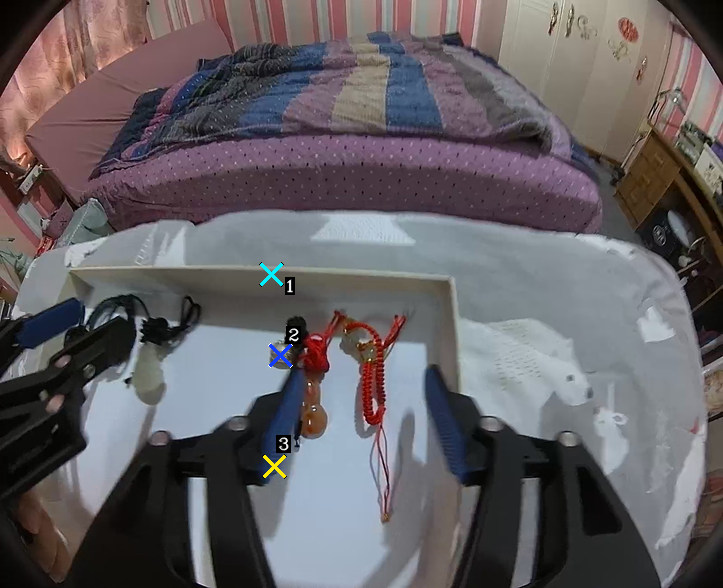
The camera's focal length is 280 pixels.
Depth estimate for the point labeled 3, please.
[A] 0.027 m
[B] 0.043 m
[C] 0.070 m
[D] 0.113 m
C
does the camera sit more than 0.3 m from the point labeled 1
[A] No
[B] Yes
A
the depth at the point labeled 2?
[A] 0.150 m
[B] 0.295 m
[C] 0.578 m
A
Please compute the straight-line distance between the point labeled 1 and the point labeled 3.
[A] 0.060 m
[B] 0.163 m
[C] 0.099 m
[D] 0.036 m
C
